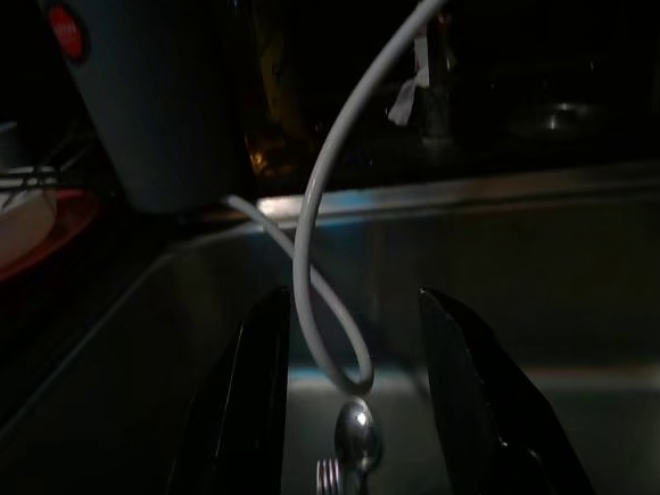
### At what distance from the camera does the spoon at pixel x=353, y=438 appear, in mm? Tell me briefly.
The range from the camera to the spoon at pixel x=353, y=438 is 442 mm.

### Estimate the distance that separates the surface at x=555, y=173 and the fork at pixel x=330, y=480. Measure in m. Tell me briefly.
Straight-line distance, the surface at x=555, y=173 to the fork at pixel x=330, y=480: 0.335 m.

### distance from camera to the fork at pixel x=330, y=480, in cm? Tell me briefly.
From where the picture was taken, the fork at pixel x=330, y=480 is about 41.7 cm away.

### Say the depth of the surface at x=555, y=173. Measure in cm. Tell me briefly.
The surface at x=555, y=173 is at a depth of 39.5 cm.

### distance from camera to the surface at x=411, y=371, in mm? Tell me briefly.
The z-distance from the camera to the surface at x=411, y=371 is 479 mm.

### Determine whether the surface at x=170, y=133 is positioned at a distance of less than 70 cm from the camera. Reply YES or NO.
YES

